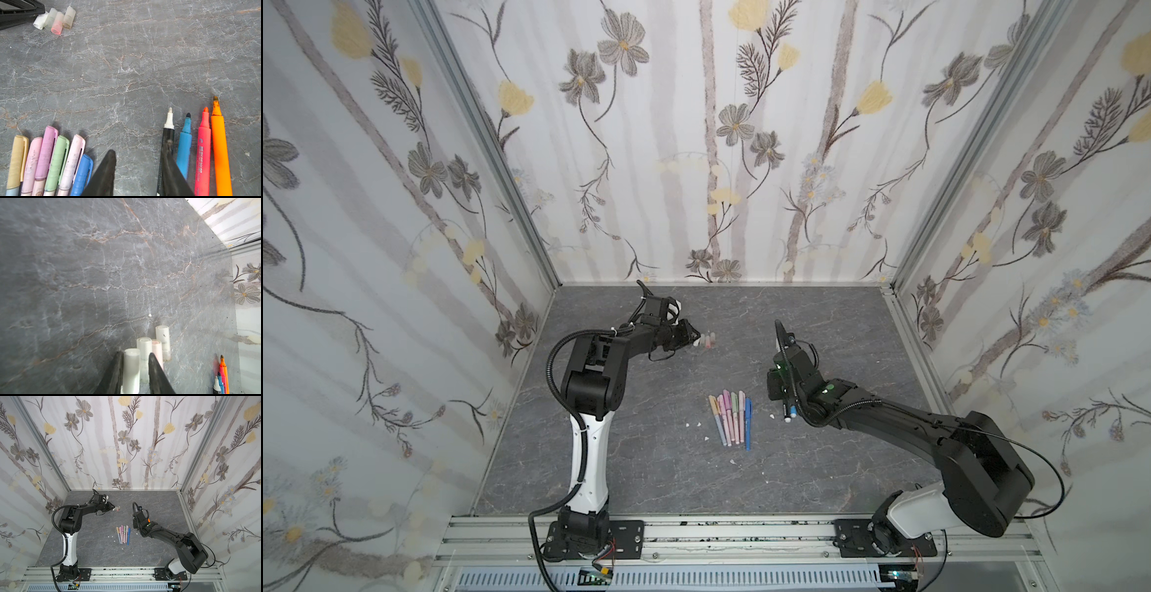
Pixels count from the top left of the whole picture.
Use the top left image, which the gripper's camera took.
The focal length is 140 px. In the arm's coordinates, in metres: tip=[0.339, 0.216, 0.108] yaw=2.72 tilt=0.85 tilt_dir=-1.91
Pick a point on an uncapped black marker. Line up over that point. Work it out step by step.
Uncapped black marker: pixel (169, 128)
Going straight down, the gripper lands at: (141, 148)
Gap right in the image ≈ 0.036 m
Gap up in the image ≈ 0.023 m
Image right, in the arm's axes = (cos(yaw), sin(yaw)) = (cos(2.72), sin(2.72)) = (-0.912, 0.409)
Image up, in the arm's axes = (-sin(yaw), cos(yaw)) = (-0.409, -0.912)
Move = gap right * image right + gap up * image up = 0.036 * (-0.912, 0.409) + 0.023 * (-0.409, -0.912) = (-0.042, -0.006) m
New position = tip + move = (0.339, 0.216) + (-0.042, -0.006) = (0.297, 0.210) m
Distance to move = sqrt((-0.042)^2 + (-0.006)^2) = 0.042 m
Lined up already (within 0.02 m)? 0.042 >= 0.02, so no
